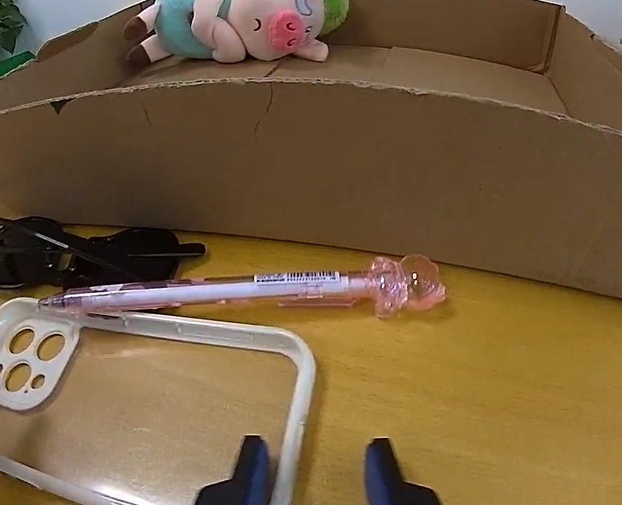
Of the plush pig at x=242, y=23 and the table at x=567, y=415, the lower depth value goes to the table.
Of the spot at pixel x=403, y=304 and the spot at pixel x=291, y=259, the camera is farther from the spot at pixel x=291, y=259.
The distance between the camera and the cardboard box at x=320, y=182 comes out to 0.162 m.
